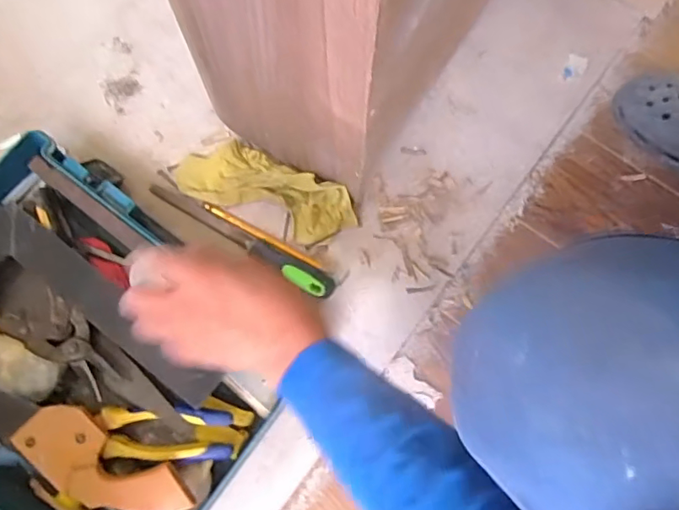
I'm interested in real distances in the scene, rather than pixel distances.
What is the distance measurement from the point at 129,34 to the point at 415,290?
500 mm

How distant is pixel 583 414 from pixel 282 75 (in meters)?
0.359

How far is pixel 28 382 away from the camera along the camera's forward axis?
1.746 feet

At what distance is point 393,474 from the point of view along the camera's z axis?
341 millimetres

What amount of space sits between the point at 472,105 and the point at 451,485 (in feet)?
1.619

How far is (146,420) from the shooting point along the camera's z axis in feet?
1.730

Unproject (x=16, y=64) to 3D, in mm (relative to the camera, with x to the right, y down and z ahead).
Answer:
(-422, -248, 691)

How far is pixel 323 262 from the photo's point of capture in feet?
2.059

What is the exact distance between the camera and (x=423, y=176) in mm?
656

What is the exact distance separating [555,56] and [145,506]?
0.698 meters

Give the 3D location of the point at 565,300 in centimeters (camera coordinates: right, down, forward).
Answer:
(10.6, 2.1, 25.2)

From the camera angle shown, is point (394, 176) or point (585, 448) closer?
point (585, 448)

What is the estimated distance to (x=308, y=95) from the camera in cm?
46.6

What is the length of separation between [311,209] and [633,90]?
41.6cm

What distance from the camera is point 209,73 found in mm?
552

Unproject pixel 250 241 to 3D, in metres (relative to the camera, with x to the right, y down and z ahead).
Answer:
(-0.103, -0.016, 0.621)

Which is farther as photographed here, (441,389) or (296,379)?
(441,389)

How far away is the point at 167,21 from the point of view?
2.232 ft

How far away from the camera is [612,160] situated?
0.671m

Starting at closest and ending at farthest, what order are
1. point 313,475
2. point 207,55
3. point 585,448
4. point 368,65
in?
point 585,448
point 368,65
point 207,55
point 313,475

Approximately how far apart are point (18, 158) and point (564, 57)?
0.670m

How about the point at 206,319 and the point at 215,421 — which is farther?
the point at 215,421

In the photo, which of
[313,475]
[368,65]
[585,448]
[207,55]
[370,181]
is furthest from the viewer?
[370,181]
